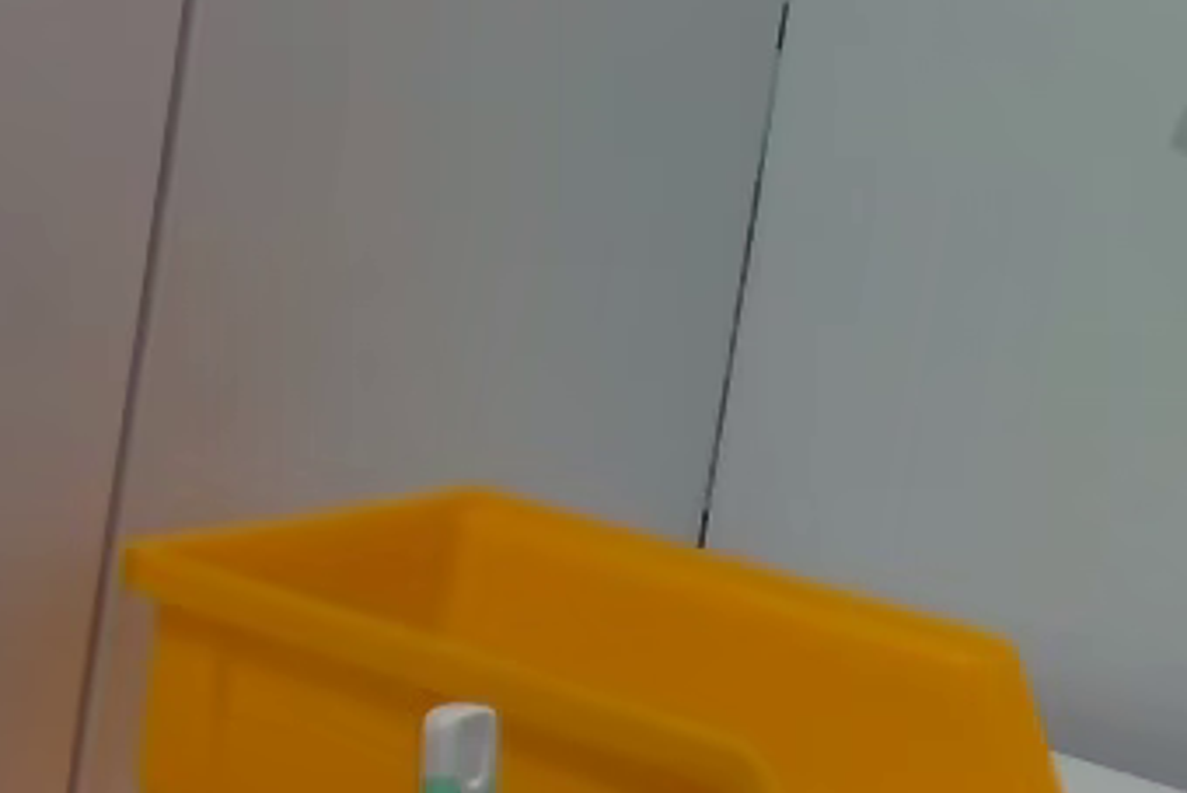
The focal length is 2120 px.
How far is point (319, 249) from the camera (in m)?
0.649
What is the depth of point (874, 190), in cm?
93.1
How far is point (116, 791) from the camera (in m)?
0.603
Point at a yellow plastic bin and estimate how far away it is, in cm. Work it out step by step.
Location: (832, 749)
Edges: (144, 744), (1045, 744)
Size in pixels = 1045 − 144 = 901 px
Actual size ≈ 22.3 cm
Distance from the camera = focal length × actual size / size in pixels = 2120 × 22.3 / 901 = 52.5 cm
